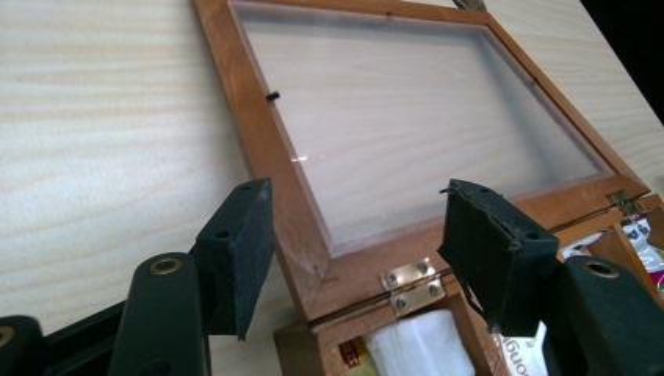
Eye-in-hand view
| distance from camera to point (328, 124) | 20.4 cm |
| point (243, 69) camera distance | 16.1 cm |
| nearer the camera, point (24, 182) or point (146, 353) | Point (146, 353) |
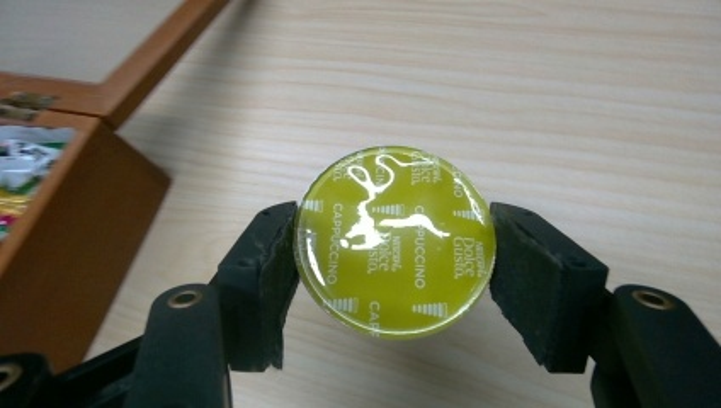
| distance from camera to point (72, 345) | 15.0 cm |
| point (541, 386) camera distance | 13.0 cm |
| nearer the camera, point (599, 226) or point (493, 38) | Point (599, 226) |
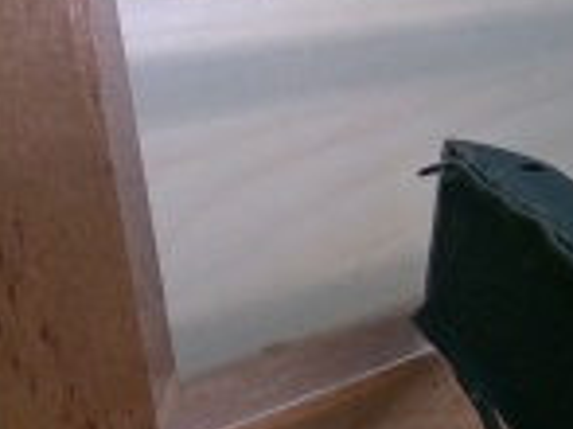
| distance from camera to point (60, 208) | 7.6 cm |
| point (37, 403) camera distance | 7.5 cm |
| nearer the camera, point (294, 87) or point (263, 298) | Point (263, 298) |
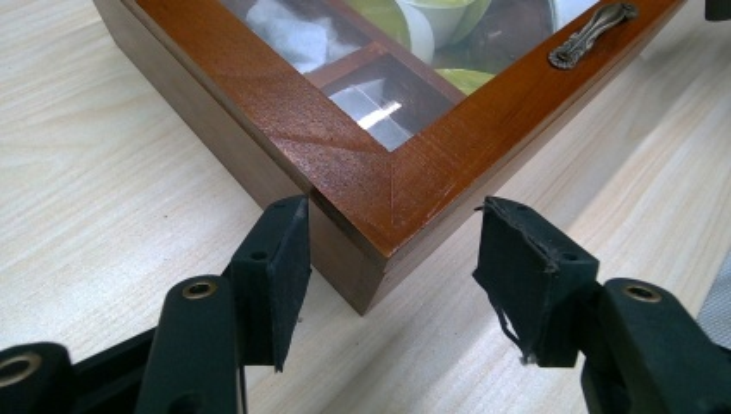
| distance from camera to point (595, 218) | 17.7 cm |
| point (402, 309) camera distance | 14.5 cm |
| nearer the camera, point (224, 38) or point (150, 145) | Point (224, 38) |
